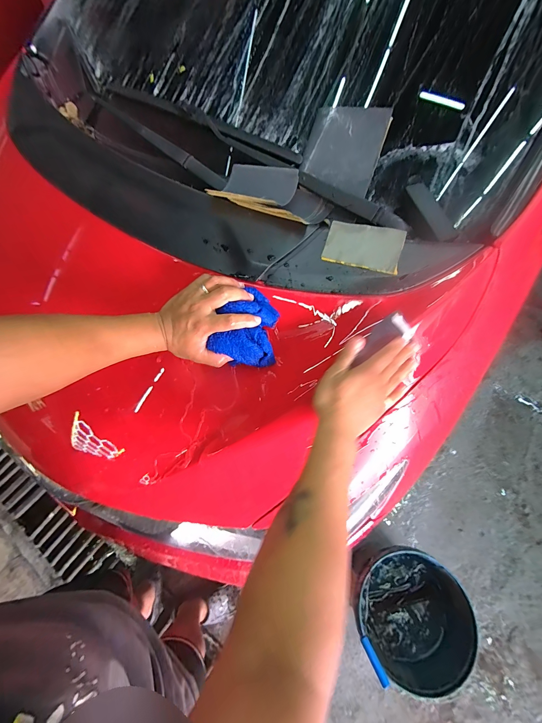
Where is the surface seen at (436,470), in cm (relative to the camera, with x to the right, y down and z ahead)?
(70.6, 46.6, 119.5)

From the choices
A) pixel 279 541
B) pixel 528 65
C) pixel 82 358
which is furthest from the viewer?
pixel 528 65

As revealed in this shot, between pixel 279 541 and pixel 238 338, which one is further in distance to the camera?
pixel 238 338

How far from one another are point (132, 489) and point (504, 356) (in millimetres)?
1780

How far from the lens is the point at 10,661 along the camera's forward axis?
8.79 inches

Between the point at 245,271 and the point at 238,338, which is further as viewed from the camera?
the point at 245,271

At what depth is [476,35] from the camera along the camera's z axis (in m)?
0.470

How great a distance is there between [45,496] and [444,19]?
1995 millimetres

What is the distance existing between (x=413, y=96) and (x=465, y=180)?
0.178 metres

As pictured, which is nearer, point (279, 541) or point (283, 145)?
point (279, 541)

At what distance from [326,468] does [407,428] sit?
21.5 centimetres

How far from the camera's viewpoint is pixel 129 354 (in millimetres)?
394

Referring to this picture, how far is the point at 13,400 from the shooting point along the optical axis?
272 mm

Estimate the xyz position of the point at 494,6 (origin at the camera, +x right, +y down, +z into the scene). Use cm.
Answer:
(37.0, -58.9, 46.4)

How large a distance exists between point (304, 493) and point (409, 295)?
0.325 m

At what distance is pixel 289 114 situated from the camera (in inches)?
21.92

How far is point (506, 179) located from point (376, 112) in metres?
0.248

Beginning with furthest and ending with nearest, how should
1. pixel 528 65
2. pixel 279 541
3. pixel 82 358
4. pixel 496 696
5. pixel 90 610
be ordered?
pixel 496 696 > pixel 528 65 > pixel 90 610 > pixel 82 358 > pixel 279 541

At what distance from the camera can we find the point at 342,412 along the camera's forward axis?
348 mm

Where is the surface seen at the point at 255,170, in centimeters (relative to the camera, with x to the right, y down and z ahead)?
(-3.0, -37.1, 54.3)

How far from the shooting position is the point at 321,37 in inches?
21.30

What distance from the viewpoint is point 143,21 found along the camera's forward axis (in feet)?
2.284

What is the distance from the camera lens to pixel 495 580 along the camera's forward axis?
1.063 meters
